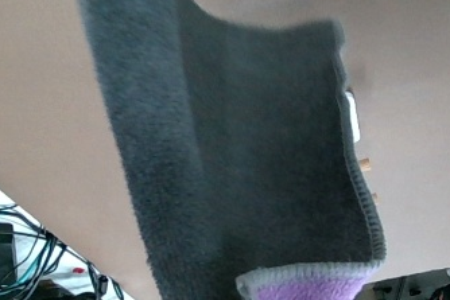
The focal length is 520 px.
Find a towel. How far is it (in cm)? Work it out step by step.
Location: (229, 113)
Edges: (122, 164), (346, 104)
Size in pixels = sqrt((346 - 122)^2 + (164 - 104)^2) = 232 px
Actual size: about 9.8 cm
Depth = focal length * actual size / size in pixels = 520 * 9.8 / 232 = 22.0 cm
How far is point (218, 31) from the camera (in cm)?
24.7
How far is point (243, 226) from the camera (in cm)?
18.5
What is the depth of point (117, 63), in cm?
20.7
